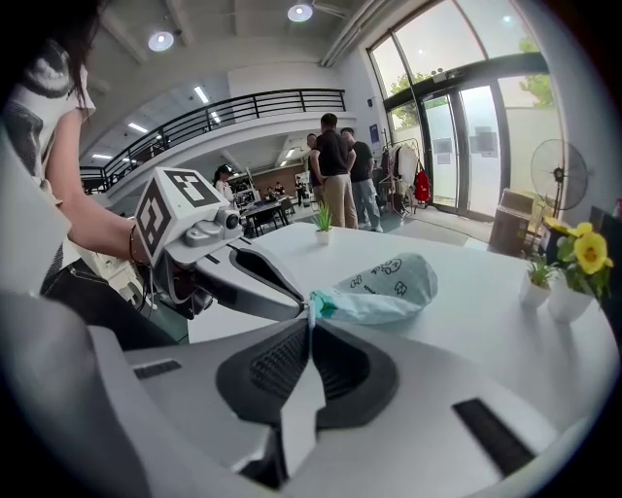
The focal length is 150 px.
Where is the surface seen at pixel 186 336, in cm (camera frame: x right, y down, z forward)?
(-28.2, 20.2, 23.7)

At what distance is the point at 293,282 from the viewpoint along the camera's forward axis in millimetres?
152

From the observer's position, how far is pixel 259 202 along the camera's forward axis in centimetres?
265.9

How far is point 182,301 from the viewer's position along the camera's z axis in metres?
0.11

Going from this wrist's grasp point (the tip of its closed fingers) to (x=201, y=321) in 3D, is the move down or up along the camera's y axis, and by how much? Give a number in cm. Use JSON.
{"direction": "down", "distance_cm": 11.6}

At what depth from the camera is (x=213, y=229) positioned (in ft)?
0.41

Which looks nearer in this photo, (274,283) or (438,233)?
(274,283)

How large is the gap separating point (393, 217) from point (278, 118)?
3615 mm

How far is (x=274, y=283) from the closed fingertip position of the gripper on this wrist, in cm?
5.5

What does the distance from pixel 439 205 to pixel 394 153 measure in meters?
1.48

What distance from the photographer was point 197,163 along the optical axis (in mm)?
3243

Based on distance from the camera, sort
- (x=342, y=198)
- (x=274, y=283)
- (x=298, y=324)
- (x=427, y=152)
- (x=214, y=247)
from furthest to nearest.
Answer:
1. (x=427, y=152)
2. (x=342, y=198)
3. (x=274, y=283)
4. (x=214, y=247)
5. (x=298, y=324)

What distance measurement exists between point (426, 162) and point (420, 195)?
0.75 metres

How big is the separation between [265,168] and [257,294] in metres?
5.71

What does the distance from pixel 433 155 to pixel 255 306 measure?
12.389 ft

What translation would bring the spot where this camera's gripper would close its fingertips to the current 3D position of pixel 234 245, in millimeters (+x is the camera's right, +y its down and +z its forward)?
(-76, -54, 41)

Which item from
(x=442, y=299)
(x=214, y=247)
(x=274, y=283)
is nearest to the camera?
(x=214, y=247)

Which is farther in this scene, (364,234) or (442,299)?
(364,234)

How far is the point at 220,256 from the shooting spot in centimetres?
12.1

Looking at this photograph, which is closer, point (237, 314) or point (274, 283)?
point (274, 283)

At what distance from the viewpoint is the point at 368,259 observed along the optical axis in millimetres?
352

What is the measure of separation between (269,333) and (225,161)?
556.8 cm

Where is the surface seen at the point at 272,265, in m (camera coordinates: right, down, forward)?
(-0.042, 0.021, 0.156)

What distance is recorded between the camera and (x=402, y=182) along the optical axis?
8.899 ft

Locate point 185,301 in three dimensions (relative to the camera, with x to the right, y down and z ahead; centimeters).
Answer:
(-12.7, 5.5, 11.5)

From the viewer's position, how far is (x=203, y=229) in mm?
114

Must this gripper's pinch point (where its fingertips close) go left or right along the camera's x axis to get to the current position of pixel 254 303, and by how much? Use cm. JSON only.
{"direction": "left", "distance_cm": 4.1}
